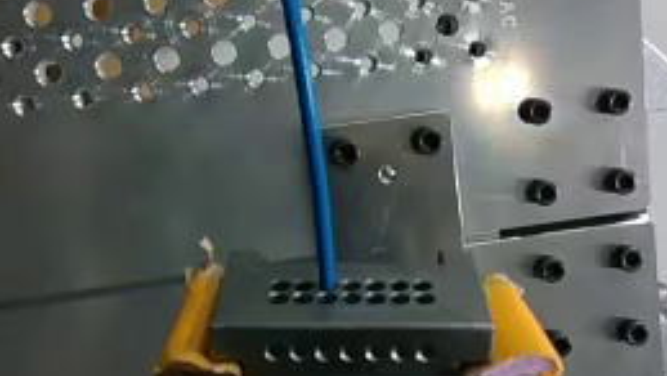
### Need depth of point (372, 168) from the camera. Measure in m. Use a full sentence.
The z-distance from the camera to point (372, 168) is 0.278 m.

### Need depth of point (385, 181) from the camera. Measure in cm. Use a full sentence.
Along the camera's viewing axis, point (385, 181) is 27.9 cm out.

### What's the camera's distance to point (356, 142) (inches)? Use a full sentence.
The camera sees point (356, 142) at a depth of 10.9 in.

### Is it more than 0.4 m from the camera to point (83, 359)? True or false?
false

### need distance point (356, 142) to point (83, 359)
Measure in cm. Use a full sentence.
The distance separating point (356, 142) and point (83, 359) is roughly 12.7 cm.

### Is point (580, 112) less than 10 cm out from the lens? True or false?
false

